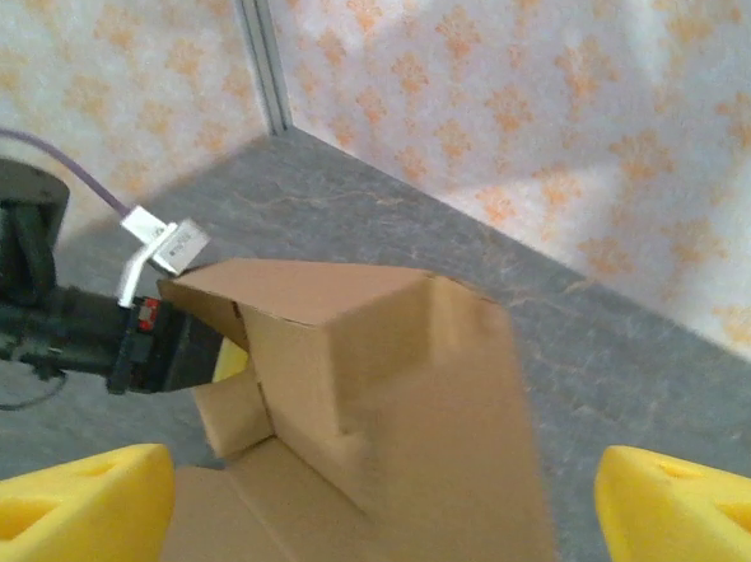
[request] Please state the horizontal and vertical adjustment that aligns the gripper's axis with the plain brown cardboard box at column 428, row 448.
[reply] right 1.3 centimeters and down 4.1 centimeters
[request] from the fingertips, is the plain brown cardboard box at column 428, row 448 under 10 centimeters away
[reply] yes
